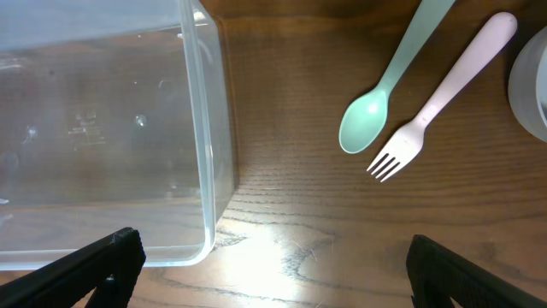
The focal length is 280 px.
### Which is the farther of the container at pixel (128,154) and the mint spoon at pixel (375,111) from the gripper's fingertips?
The container.

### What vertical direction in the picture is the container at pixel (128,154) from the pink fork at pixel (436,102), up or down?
Down.

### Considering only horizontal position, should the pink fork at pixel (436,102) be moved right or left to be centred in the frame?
Left.

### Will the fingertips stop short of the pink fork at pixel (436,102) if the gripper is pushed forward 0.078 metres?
Yes.

